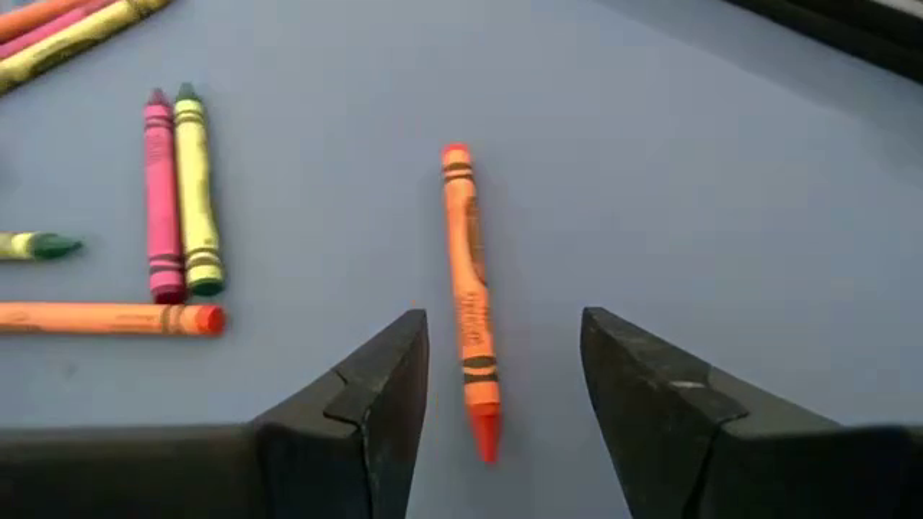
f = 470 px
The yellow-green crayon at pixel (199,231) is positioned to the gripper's left.
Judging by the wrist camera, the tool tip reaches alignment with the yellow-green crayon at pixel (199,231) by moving up.
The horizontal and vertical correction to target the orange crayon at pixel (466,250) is 0.9 cm to the left and 1.2 cm up.
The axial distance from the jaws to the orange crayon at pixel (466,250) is 2.7 cm.
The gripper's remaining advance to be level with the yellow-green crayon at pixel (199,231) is 3.9 cm.
